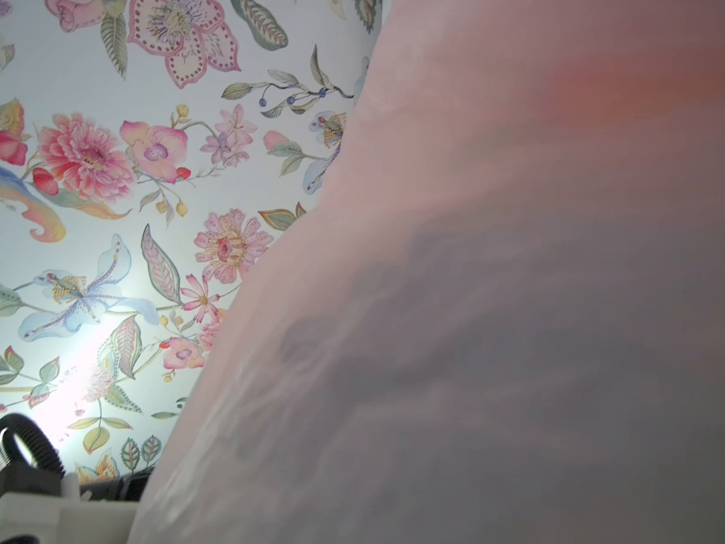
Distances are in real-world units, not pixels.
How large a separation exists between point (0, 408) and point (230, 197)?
624 millimetres

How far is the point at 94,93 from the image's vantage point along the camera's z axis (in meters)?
0.42

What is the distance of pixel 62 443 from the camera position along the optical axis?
65.4cm

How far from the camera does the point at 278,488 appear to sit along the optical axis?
0.273 ft

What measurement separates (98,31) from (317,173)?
0.37 m

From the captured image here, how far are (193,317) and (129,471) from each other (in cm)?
46.2

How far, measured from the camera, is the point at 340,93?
532mm

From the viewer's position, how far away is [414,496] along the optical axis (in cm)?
6.4

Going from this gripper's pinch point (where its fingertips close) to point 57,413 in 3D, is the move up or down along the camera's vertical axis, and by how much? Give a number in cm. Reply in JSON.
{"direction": "down", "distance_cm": 24.0}

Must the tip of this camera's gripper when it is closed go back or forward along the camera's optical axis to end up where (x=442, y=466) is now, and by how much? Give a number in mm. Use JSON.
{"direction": "back", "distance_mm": 43}

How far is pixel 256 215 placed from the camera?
1.901 feet

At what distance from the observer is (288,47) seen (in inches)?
18.75

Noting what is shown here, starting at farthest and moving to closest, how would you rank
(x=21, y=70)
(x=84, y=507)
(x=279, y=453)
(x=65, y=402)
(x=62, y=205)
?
1. (x=65, y=402)
2. (x=62, y=205)
3. (x=21, y=70)
4. (x=84, y=507)
5. (x=279, y=453)

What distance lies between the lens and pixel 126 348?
60.9cm

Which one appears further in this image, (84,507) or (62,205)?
(62,205)

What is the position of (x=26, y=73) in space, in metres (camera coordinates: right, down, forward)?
(-0.478, -0.264, 0.385)

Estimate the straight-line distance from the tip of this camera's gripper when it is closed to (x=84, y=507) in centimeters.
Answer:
18.9

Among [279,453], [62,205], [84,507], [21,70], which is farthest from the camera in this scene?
[62,205]

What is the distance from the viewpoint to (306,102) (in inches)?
20.50

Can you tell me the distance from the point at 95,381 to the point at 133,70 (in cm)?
58.4

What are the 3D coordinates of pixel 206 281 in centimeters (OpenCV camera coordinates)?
(-32.3, 1.8, 60.5)

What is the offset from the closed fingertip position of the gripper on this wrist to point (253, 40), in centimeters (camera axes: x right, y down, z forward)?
(-16.5, -39.1, 36.0)

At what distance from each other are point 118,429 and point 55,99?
25.80 inches

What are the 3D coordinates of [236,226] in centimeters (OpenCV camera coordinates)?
(-24.8, -8.5, 57.6)

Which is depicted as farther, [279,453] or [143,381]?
[143,381]

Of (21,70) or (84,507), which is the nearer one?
(84,507)

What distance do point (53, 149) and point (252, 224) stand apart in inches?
12.46
